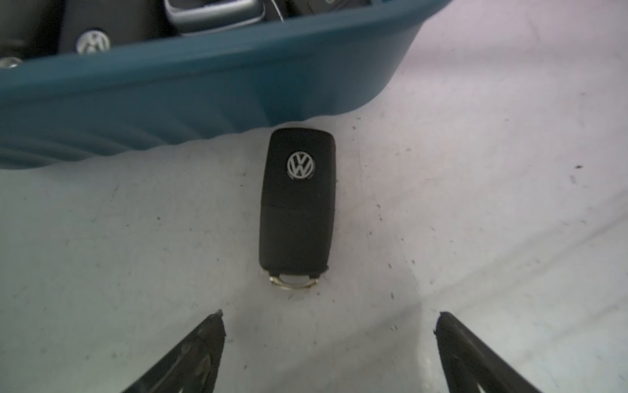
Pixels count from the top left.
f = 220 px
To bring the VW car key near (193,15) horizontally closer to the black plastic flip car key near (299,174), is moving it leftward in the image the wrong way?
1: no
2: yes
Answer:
2
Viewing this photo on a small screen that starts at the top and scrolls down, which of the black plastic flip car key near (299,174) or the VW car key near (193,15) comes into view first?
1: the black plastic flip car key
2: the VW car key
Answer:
2
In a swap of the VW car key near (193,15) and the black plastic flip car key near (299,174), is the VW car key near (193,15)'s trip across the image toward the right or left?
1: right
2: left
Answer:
1
